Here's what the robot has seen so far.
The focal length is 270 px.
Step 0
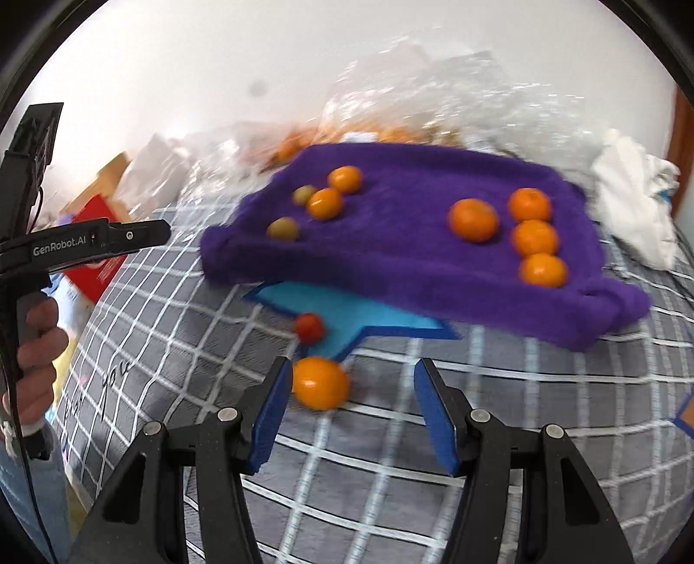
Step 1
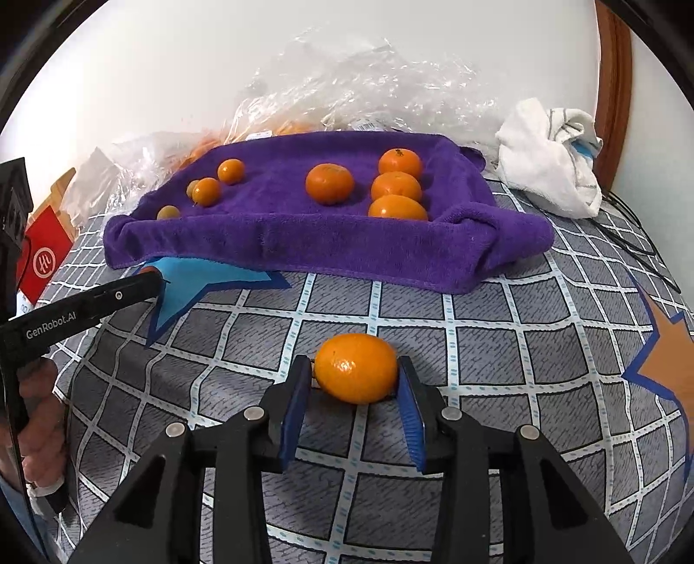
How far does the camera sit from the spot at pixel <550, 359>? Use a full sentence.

Seen from the camera, the spot at pixel <550, 359> lies at a depth of 11.4 centimeters.

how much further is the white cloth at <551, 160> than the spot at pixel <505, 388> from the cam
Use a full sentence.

The front-to-back separation from the spot at pixel <505, 388> back to the white cloth at <551, 160> is 6.7 centimeters.

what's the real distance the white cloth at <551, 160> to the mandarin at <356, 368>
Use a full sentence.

The distance of the white cloth at <551, 160> from the mandarin at <356, 368> is about 25.7 centimeters.

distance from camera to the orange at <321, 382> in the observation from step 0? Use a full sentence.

The depth at the orange at <321, 382> in the observation from step 0 is 14.6 centimeters.

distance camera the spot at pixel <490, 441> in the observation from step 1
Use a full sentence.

Relative to the camera, the spot at pixel <490, 441> in the observation from step 1 sits at a depth of 6.6 centimeters.

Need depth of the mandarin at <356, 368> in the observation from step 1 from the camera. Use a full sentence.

The image puts the mandarin at <356, 368> in the observation from step 1 at a depth of 10.2 centimeters.

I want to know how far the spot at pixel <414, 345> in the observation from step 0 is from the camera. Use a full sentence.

Seen from the camera, the spot at pixel <414, 345> in the observation from step 0 lies at a depth of 17.5 centimeters.

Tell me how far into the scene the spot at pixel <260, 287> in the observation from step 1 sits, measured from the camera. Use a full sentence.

The range from the camera to the spot at pixel <260, 287> in the observation from step 1 is 17.1 centimeters.

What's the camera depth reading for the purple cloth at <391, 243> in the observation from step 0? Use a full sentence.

Along the camera's viewing axis, the purple cloth at <391, 243> in the observation from step 0 is 23.1 centimeters out.

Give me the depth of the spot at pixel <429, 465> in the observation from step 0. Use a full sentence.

The distance between the lens and the spot at pixel <429, 465> in the observation from step 0 is 12.5 centimeters.

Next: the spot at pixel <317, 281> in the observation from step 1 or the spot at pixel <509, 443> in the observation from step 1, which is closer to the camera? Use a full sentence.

Weighing the spot at pixel <317, 281> in the observation from step 1 against the spot at pixel <509, 443> in the observation from step 1 for camera distance, the nearer is the spot at pixel <509, 443> in the observation from step 1.

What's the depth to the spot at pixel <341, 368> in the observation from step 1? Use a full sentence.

From where the picture was taken, the spot at pixel <341, 368> in the observation from step 1 is about 10.3 centimeters away.

